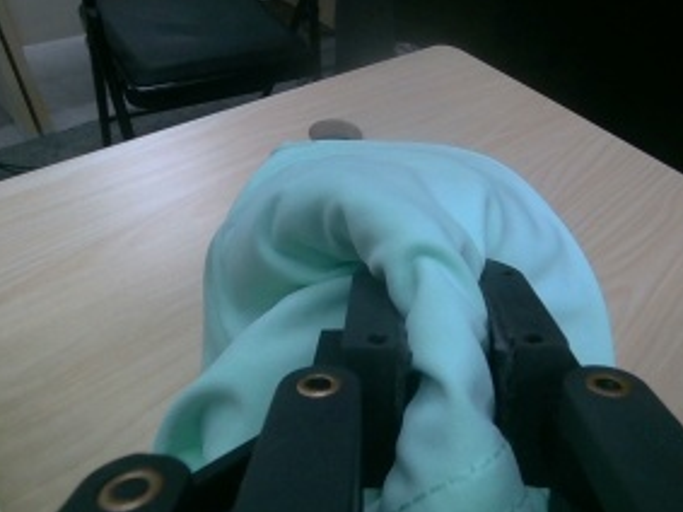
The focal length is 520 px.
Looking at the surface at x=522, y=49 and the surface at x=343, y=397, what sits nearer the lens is the surface at x=343, y=397.
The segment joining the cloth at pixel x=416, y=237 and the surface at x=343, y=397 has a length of 3.5 centimetres.
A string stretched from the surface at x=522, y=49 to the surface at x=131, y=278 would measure 114.2 centimetres.
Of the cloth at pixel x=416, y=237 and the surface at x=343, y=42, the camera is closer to the cloth at pixel x=416, y=237.
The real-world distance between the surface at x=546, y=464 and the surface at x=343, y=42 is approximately 156.6 centimetres.
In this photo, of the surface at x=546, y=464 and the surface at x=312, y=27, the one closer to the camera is the surface at x=546, y=464.
